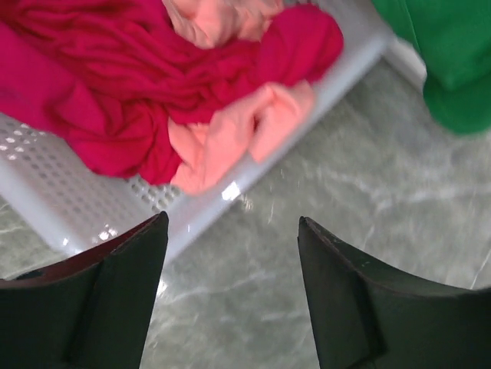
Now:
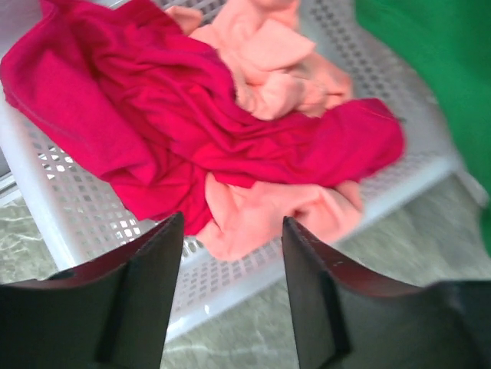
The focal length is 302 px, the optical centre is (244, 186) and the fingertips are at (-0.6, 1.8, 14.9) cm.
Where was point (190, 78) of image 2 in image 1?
[121, 14]
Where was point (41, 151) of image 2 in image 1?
out of view
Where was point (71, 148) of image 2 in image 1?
[16, 111]
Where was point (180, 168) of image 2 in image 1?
[139, 121]
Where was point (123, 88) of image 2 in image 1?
[55, 41]
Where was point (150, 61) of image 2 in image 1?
[75, 7]
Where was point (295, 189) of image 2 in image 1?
[250, 99]
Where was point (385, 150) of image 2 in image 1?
[325, 44]
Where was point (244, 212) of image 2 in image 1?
[209, 142]
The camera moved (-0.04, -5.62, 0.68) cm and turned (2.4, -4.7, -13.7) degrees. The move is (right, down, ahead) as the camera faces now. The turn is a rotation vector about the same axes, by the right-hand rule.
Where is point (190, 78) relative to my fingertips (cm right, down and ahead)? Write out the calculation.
In image 1: (121, 14)
Lens distortion: small
Without the rotation = (121, 14) rotated by (-2.4, 4.7, 13.7) degrees = (191, 14)
Shift in y = 14 - 78 = -64 px
Pixels from centre = 14 - 186 = -172 px
Depth = (focal length * move down - pixels from centre * move ahead) / shift = (302 * (-5.62) - (-172) * 0.68) / (-64) = (-1697.24 - (-116.96)) / (-64) = -1580.28 / (-64) = 24.7 cm
Right of the camera = (x - centre x) * depth / focal length = (190 - 244) * 24.7 / 302 = -4.4 cm
Down from the camera = (y - centre y) * depth / focal length = (78 - 186) * 24.7 / 302 = -8.8 cm
From the fingertips = (right, down, depth) - fingertips = (-4.4, -8.8, 24.7) - (-0.6, 1.8, 14.9) = (-3.8, -10.6, 9.8) cm
Is that point where the fingertips would close? no
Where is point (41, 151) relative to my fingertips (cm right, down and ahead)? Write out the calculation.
In image 1: out of view, so can't triangulate
Depth ~ 24.6 cm
Right of the camera ~ -16.8 cm
Down from the camera ~ -2.9 cm
From the fingertips = (right, down, depth) - fingertips = (-16.8, -2.9, 24.6) - (-0.6, 1.8, 14.9) = (-16.2, -4.7, 9.7) cm
Is that point where the fingertips would close? no
